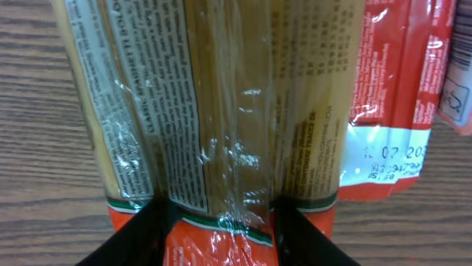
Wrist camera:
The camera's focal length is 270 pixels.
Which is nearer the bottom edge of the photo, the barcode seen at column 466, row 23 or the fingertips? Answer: The fingertips.
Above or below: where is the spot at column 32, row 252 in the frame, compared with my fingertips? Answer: Below.
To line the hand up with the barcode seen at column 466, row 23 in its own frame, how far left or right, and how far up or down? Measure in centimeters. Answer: 6.6 cm to the right, 6.3 cm up.
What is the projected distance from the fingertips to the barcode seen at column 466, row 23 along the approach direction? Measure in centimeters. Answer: 0.6 cm.
